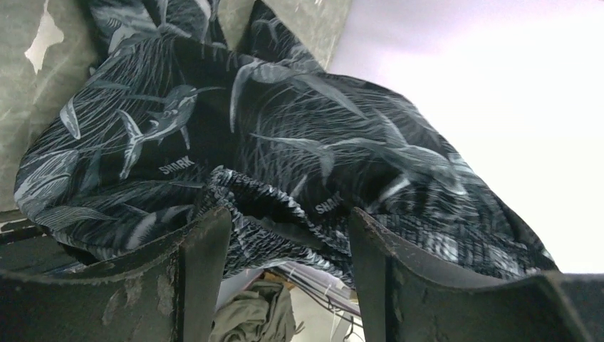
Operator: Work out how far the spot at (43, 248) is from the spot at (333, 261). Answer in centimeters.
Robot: 24.5 centimeters
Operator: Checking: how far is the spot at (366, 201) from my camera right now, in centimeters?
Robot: 21.2 centimeters
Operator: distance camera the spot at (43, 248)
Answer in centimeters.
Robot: 25.3 centimeters
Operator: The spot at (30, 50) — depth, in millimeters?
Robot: 196 millimeters
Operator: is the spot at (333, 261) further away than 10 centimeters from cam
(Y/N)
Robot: Y
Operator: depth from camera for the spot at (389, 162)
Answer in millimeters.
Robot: 205 millimeters
